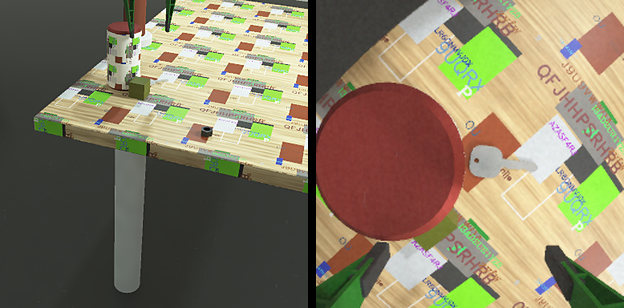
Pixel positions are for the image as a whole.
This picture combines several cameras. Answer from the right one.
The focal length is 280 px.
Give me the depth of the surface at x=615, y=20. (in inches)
8.7
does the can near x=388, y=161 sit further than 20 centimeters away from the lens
No
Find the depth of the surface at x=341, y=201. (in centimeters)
10.4
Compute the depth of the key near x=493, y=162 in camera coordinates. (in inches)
8.8
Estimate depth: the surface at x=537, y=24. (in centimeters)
21.8
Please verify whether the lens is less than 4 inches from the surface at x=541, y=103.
No
